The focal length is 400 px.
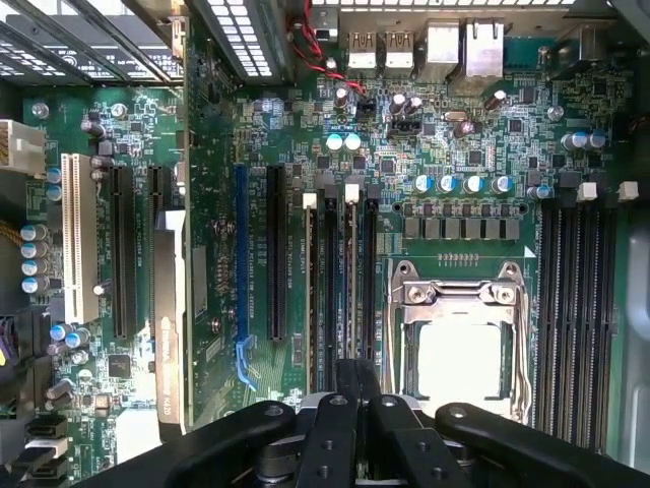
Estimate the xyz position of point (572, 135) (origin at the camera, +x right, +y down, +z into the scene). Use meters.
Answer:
(0.126, -0.057, 0.201)

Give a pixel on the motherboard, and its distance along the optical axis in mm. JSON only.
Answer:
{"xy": [254, 133], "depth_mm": 210}

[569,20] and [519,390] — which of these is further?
[519,390]

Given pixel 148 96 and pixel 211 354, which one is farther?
pixel 148 96

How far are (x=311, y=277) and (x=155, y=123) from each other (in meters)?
0.116

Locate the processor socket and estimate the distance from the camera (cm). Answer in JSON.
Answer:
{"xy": [456, 325], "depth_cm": 20.7}

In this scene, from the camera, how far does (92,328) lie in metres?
0.215

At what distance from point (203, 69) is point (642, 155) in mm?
215

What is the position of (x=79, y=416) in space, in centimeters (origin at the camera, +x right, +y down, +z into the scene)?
(-13.5, 9.2, 21.8)

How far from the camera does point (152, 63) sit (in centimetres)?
18.3

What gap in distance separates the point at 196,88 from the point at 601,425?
258 millimetres

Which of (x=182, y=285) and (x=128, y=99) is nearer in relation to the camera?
(x=182, y=285)

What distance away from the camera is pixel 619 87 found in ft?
0.678

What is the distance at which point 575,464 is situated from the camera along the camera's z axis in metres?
0.078

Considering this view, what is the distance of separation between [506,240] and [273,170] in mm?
127

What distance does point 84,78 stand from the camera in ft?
0.657

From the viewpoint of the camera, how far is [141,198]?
21.2 cm

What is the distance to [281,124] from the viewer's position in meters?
0.209

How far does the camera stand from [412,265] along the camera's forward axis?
21.0 cm
